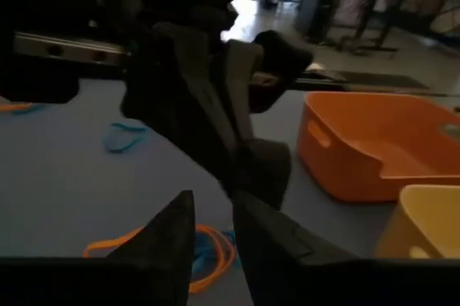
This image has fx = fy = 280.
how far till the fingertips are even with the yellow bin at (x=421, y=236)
For the fingertips to be even with the yellow bin at (x=421, y=236), the arm must advance 2.5 in.

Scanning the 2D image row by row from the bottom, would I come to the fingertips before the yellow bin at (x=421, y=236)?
No.

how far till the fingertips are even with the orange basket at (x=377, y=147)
For the fingertips to be even with the orange basket at (x=377, y=147), the arm must advance 11.7 in.

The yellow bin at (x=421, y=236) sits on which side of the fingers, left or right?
To reach the yellow bin at (x=421, y=236), the hand has to go right.

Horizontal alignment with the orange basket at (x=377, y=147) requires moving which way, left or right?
Relative to the gripper, the orange basket at (x=377, y=147) is on the right.

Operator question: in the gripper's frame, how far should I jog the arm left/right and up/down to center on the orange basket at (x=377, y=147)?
The sideways and vertical offset from the gripper's axis to the orange basket at (x=377, y=147) is 10.8 in right and 3.2 in down.

